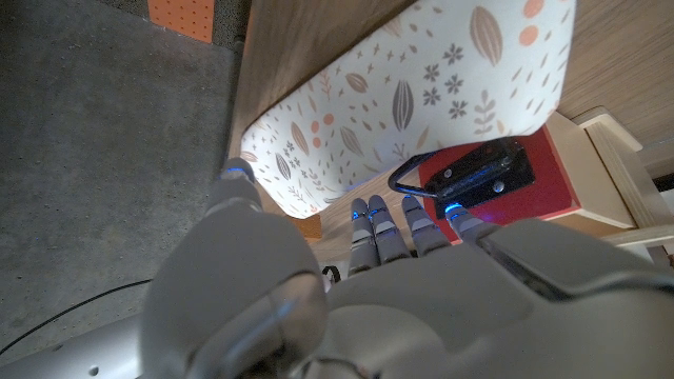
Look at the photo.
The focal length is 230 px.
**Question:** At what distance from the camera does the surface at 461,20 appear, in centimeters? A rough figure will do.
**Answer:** 9 cm.

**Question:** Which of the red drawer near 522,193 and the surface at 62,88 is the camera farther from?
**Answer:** The surface at 62,88.

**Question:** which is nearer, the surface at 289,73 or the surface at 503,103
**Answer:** The surface at 503,103.

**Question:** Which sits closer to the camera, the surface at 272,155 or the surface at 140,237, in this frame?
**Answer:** The surface at 272,155.

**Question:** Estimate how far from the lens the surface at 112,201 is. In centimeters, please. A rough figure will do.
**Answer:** 66 cm.

